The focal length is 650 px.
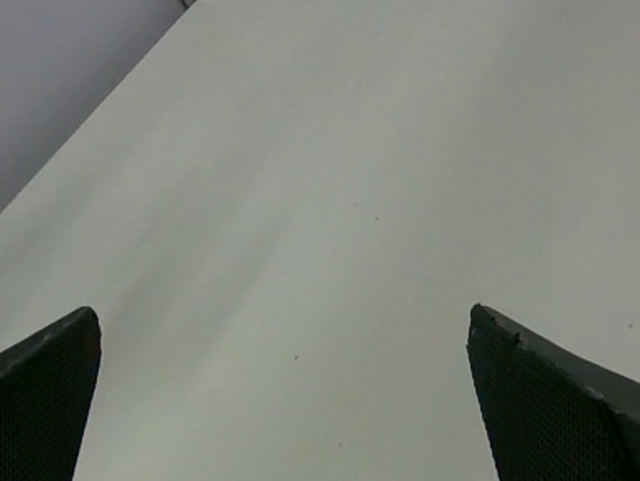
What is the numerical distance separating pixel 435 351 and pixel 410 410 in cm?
4.5

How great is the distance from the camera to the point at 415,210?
532 millimetres

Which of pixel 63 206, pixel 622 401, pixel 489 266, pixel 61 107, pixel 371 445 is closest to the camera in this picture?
pixel 622 401

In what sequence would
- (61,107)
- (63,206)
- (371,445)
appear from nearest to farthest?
(371,445), (63,206), (61,107)

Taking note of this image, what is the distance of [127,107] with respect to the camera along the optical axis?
0.868m

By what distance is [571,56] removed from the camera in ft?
1.887

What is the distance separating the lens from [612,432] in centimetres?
8.5

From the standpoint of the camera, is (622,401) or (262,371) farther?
(262,371)

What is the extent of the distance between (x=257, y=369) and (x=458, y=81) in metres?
0.331

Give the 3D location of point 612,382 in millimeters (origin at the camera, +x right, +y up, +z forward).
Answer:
(44, -22, 100)

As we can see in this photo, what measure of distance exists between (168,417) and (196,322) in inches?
3.46

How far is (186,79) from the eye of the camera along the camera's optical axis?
0.847m

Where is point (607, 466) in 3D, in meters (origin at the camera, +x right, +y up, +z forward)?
(0.038, -0.030, 0.086)

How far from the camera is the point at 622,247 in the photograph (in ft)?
1.428

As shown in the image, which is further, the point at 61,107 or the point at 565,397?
the point at 61,107

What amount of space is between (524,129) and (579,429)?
0.481m

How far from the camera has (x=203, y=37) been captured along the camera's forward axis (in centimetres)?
91.4

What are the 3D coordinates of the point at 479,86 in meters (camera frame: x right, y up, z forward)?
(0.147, 0.142, 0.599)

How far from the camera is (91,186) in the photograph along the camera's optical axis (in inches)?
30.28

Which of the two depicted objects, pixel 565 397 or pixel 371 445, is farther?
pixel 371 445

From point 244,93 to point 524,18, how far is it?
12.58 inches

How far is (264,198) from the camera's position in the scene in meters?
0.620
